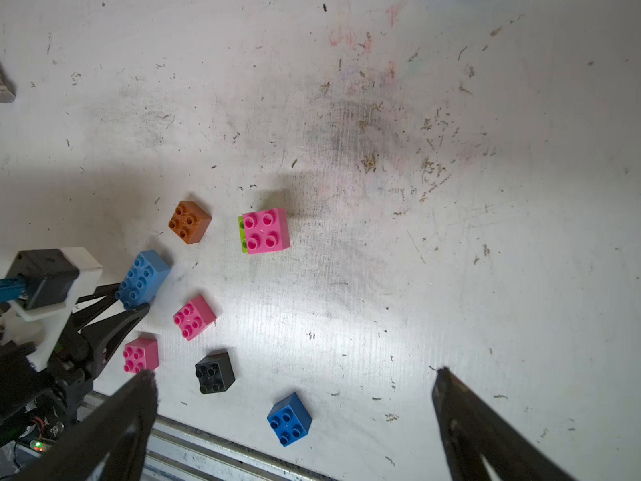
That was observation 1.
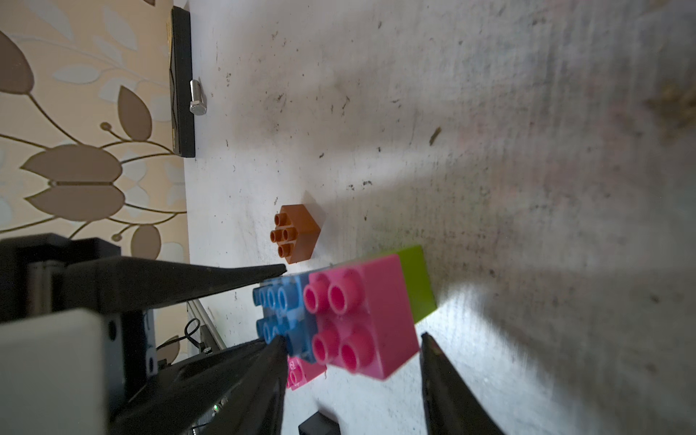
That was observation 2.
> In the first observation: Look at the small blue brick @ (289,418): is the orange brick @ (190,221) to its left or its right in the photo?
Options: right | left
left
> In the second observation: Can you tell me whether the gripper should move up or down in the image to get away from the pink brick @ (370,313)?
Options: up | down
down
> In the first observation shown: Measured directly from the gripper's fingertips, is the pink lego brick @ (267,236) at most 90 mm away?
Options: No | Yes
No
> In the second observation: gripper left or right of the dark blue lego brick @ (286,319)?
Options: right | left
right
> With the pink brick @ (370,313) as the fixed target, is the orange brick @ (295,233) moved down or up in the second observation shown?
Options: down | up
down
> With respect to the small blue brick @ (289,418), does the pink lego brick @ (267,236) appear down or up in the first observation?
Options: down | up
up
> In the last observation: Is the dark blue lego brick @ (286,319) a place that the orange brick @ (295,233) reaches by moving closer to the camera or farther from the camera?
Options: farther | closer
closer
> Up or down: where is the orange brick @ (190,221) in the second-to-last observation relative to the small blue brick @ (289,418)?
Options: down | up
up
